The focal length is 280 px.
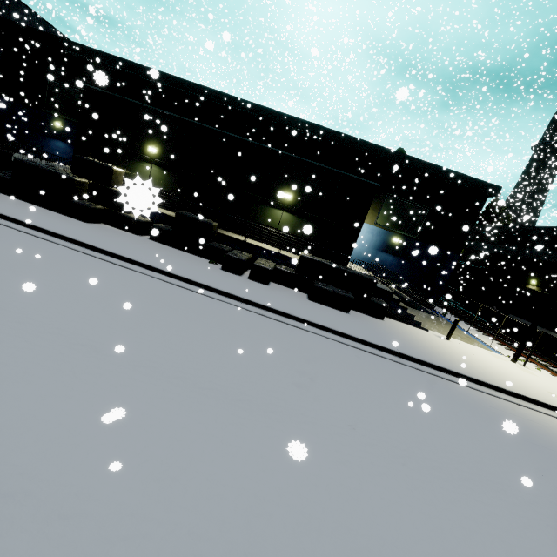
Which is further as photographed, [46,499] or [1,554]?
[46,499]

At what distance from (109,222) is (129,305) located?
10045 millimetres

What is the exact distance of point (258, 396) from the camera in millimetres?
5562

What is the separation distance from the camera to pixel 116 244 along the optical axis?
11414 mm

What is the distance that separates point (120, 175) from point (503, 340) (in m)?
25.3

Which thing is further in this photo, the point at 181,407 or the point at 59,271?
the point at 59,271

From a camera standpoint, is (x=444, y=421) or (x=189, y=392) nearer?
(x=189, y=392)

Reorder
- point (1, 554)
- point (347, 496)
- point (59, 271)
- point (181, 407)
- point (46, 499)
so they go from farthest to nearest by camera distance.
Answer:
point (59, 271) > point (181, 407) > point (347, 496) > point (46, 499) > point (1, 554)

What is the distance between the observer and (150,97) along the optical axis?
22.7 meters

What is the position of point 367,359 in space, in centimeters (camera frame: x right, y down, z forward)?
(295, 269, 920)

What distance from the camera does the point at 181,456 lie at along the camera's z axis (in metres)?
3.80

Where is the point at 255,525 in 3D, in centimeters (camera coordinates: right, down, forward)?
(-27, 291, 329)

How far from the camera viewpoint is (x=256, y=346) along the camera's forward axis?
752 centimetres

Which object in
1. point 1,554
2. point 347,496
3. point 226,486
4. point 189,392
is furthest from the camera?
point 189,392

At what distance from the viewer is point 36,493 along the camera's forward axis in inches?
114

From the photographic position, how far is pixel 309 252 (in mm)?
16219

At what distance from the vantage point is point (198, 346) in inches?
259

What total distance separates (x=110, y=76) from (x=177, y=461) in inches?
1173

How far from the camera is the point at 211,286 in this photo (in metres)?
10.2

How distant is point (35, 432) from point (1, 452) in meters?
0.35

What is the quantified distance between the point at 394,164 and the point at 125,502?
81.7 ft

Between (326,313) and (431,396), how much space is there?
15.7ft

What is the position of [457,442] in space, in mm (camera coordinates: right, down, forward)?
(4056, 3721, 6316)
